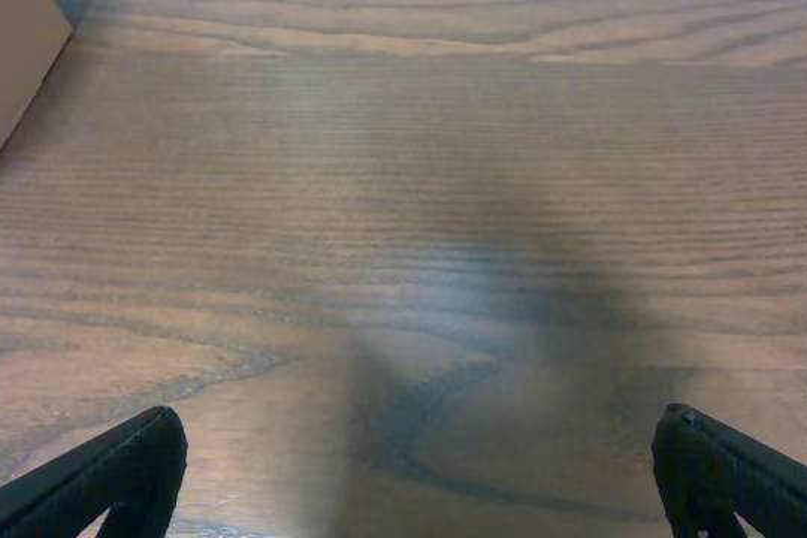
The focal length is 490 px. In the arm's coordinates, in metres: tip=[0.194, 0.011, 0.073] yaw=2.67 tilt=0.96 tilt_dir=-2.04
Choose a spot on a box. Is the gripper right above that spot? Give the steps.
Box: pixel (5, 36)
Where the gripper would land: (413, 492)
Offset right in the image ≈ -0.214 m
Offset up in the image ≈ 0.208 m
Image right, in the arm's axes = (cos(yaw), sin(yaw)) = (cos(2.67), sin(2.67)) = (-0.891, 0.454)
Image up, in the arm's axes = (-sin(yaw), cos(yaw)) = (-0.454, -0.891)
Move = offset right · image right + offset up · image up = -0.214 · (-0.891, 0.454) + 0.208 · (-0.454, -0.891) = (0.096, -0.282) m
Goal = tip + move = (0.194, 0.011) + (0.096, -0.282) = (0.290, -0.271) m
Length of the move = √(0.096² + (-0.282)²) = 0.298 m
Lined up (within 0.02 m)? 0.298 ≥ 0.02, so no
